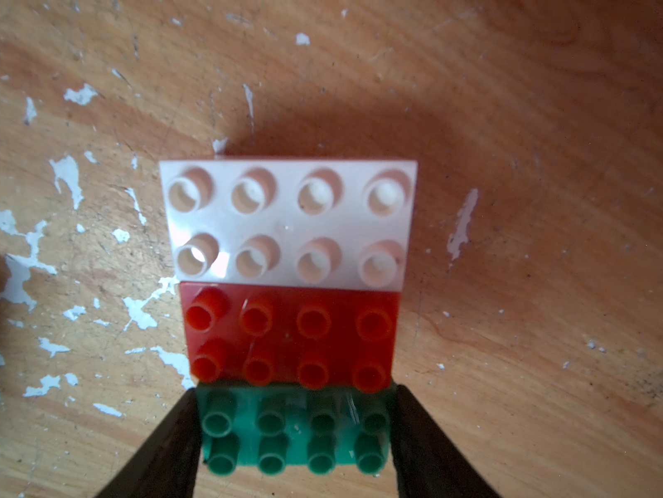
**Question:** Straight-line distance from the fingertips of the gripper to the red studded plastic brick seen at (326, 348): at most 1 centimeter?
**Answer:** No.

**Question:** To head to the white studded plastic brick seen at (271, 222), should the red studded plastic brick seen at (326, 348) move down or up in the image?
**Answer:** up

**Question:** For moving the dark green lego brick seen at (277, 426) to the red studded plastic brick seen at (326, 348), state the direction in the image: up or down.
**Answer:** up

